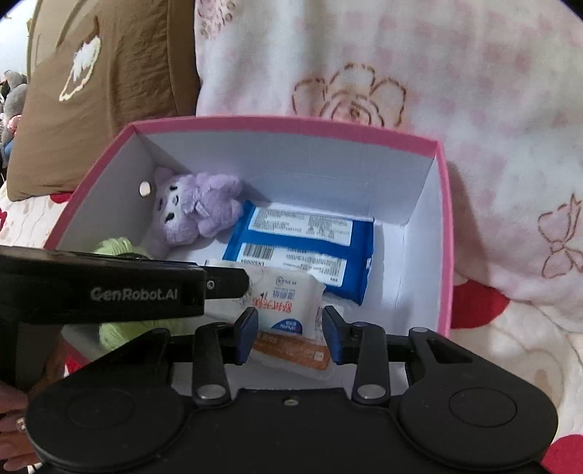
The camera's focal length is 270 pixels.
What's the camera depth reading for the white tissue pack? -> 16.7cm
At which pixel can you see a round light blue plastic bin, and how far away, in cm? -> can't see any round light blue plastic bin
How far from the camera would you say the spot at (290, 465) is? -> 3.7cm
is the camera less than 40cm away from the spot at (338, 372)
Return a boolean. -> true
